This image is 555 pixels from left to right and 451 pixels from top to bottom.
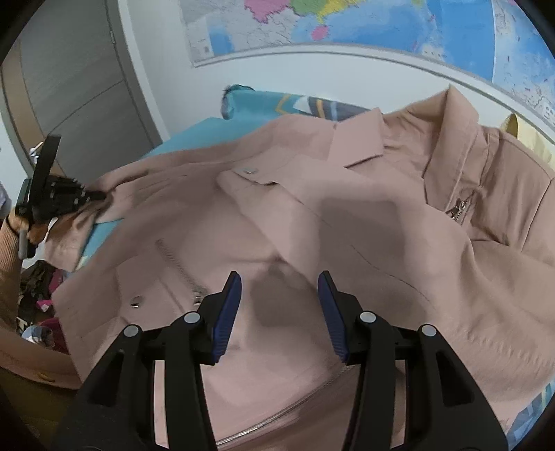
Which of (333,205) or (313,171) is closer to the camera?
(333,205)

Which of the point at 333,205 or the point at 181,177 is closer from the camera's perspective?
the point at 333,205

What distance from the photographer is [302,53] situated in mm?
288

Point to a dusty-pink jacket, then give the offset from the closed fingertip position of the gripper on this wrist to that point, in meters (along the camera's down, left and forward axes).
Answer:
(347, 222), offset (-0.040, -0.052, 0.034)

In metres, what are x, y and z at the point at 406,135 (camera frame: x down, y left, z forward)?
(-0.113, -0.155, 0.214)

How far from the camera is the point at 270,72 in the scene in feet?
1.203

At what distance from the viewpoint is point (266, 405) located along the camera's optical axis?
0.339ft

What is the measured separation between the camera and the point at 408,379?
53 mm

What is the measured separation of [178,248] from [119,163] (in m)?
1.263

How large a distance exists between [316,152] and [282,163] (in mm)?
54

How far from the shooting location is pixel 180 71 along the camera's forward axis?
1.975ft

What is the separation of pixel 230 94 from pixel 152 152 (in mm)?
247

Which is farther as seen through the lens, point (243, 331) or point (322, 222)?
point (322, 222)

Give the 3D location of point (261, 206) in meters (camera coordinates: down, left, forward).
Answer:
(-0.018, 0.017, 0.192)

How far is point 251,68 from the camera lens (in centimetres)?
39.2

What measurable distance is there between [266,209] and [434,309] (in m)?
0.156

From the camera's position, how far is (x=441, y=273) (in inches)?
4.56

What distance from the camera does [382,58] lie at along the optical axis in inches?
8.08
